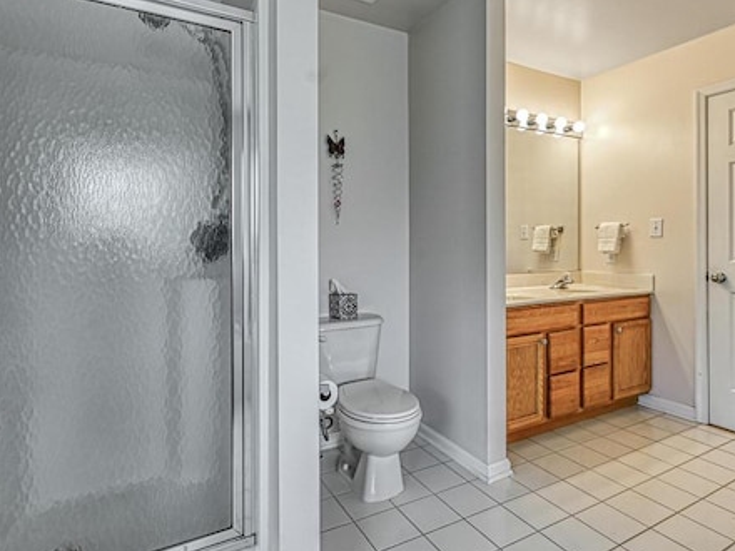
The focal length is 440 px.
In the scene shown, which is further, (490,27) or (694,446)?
(694,446)

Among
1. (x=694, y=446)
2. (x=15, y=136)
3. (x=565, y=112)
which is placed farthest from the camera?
(x=565, y=112)

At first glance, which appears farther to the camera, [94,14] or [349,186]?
[349,186]

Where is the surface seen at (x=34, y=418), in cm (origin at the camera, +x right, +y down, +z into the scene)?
(-90, 38, 121)

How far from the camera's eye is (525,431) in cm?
253

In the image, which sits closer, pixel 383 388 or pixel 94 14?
pixel 94 14

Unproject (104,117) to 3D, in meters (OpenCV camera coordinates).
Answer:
(-0.75, -0.45, 1.24)

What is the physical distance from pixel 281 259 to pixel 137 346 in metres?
0.50

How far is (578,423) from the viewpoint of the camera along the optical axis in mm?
2796

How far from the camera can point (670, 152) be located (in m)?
2.84

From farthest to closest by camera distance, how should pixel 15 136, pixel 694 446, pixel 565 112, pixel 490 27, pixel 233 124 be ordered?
1. pixel 565 112
2. pixel 694 446
3. pixel 490 27
4. pixel 233 124
5. pixel 15 136

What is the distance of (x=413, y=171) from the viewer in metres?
2.64

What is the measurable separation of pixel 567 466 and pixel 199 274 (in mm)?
2012

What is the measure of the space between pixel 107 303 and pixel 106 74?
2.14ft

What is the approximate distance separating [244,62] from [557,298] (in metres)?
2.05

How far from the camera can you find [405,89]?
265 centimetres

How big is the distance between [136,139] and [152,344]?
2.00 feet

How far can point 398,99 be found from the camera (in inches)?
104

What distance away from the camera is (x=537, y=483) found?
2.11 meters

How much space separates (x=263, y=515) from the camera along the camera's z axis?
141cm

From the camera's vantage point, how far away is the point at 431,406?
2.56 metres

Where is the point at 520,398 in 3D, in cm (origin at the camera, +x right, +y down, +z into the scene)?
(83, 66, 243)

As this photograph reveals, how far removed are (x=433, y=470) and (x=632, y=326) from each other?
1667 millimetres
